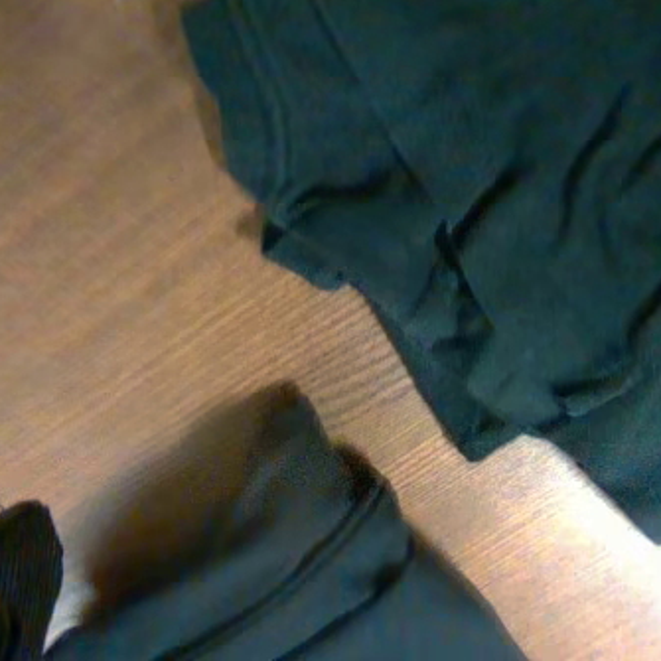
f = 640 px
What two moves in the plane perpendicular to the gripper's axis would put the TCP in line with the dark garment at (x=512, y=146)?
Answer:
right by 4.9 cm, up by 3.0 cm
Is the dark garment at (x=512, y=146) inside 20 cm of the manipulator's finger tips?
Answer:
yes
